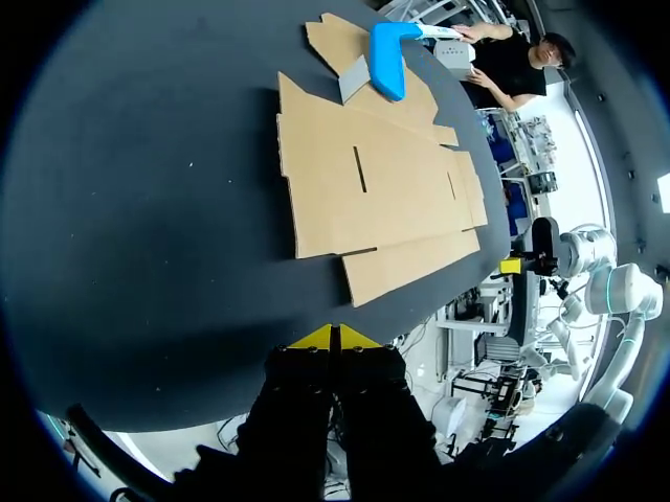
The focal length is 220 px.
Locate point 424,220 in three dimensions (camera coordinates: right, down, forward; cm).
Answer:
(9.6, -2.9, 22.9)

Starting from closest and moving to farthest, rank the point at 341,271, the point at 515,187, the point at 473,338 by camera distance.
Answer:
the point at 341,271 < the point at 473,338 < the point at 515,187

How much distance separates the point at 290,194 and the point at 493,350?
2104mm

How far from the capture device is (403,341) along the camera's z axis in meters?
1.312

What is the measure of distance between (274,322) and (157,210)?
3.78 inches

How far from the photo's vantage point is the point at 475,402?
2340 millimetres

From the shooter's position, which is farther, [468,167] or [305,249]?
[468,167]

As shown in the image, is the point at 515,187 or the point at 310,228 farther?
the point at 515,187

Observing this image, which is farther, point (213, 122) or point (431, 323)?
point (431, 323)

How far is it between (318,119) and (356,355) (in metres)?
0.167

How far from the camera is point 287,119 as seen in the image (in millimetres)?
121

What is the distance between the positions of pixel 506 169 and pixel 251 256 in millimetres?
4581

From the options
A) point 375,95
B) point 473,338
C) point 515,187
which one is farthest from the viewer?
point 515,187

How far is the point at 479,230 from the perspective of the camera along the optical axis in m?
0.355

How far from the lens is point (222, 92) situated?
0.374ft

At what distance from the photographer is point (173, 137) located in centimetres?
9.5

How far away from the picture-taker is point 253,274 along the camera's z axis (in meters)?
0.122

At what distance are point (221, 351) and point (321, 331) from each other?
6.4cm

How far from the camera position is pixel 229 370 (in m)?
0.104

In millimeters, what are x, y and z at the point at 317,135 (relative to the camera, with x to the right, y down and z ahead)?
(-15, -86, 156)

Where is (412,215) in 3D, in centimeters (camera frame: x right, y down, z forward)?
(7.8, -3.1, 21.6)

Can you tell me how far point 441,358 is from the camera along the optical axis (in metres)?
1.588

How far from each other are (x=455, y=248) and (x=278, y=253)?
23.8 centimetres
